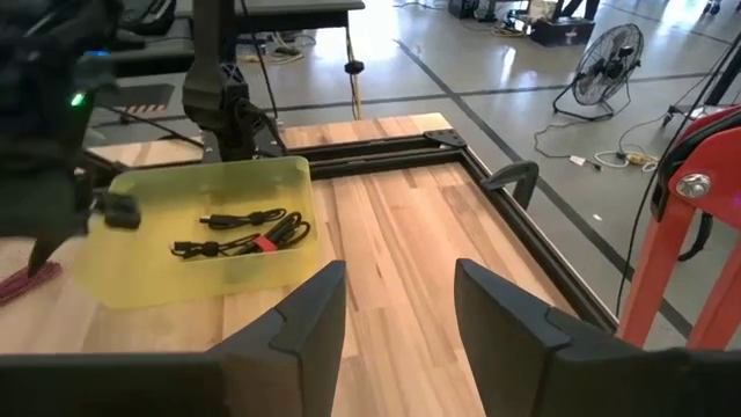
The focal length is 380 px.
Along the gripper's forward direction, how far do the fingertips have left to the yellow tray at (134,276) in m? 0.234
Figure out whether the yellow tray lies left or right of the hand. left
